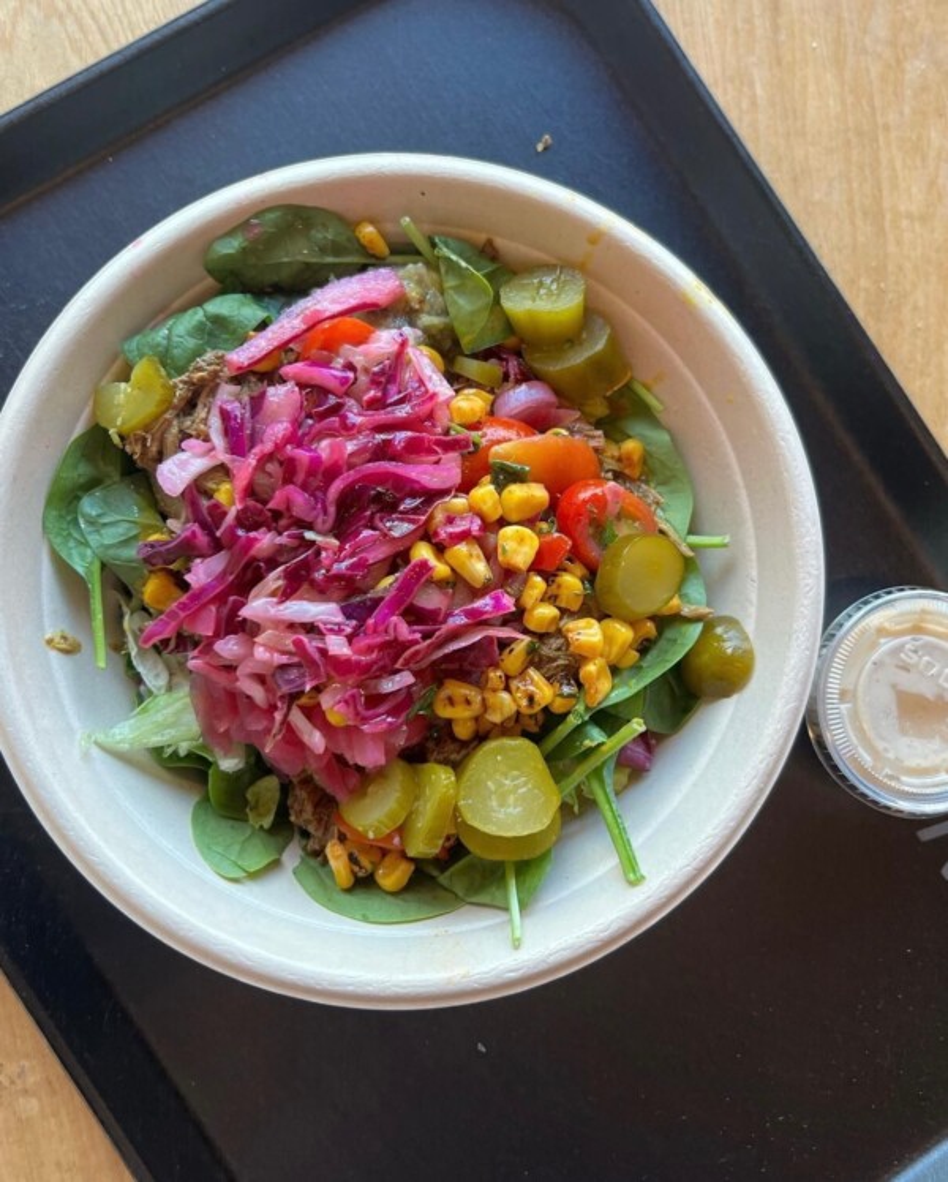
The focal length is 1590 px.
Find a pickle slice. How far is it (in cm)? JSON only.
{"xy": [583, 365], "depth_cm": 39.4}
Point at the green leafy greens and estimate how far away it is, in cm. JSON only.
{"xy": [65, 522], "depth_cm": 38.7}
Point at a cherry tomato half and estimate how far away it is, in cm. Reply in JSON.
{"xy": [552, 460], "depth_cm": 38.4}
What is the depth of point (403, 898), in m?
0.39
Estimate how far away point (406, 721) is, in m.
0.38
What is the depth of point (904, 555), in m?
0.43
